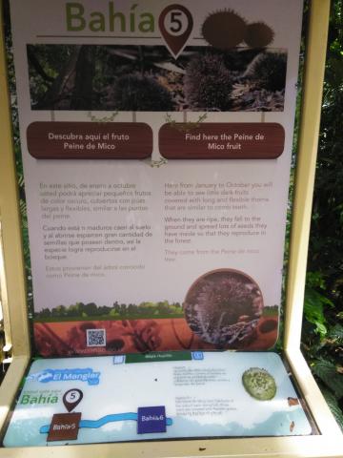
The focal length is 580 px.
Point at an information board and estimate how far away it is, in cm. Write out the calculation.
Pixel: (150, 408)
Edge pixels: (15, 408), (295, 394)
Apparent size = √((295 − 15)² + (408 − 394)²) = 280 px
Physical size ≈ 56.0 cm
Depth = focal length × physical size ÷ apparent size = 580 × 56.0 ÷ 280 = 116.0 cm
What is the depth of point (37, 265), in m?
1.26
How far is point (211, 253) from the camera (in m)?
1.27
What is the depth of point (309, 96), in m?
1.19
